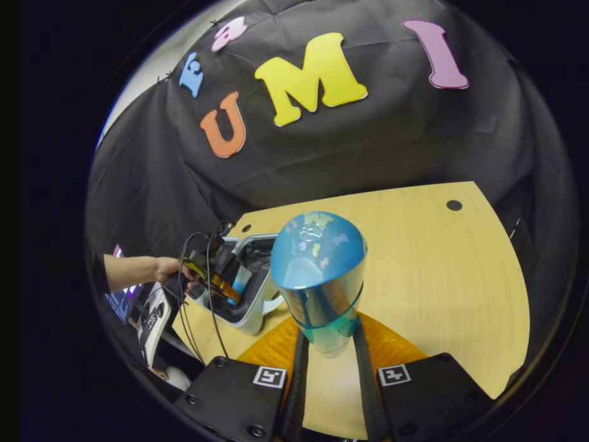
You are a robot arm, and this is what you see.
Comparing how far the rounded cap at pixel (318, 275) and the light wooden table at pixel (445, 282) are from the camera, the farther is the light wooden table.
For the tube at pixel (240, 279) versus the point at (375, 279), closer to the camera is the point at (375, 279).
In this image, the depth of the point at (485, 157) is roughly 41.0 cm.
From the viewpoint of this photo, the pale-shelled suitcase at pixel (251, 314) is 41.4 cm away.
The camera is separated from the point at (252, 350) by 9.5 cm.
Between the point at (475, 307) and the point at (473, 216), the one that comes first in depth is the point at (475, 307).
Comparing the point at (343, 162) and the point at (314, 229), the smaller distance from the camera belongs to the point at (314, 229).
The segment joining the rounded cap at pixel (318, 275) and the point at (485, 157) has a length of 73.1 cm.
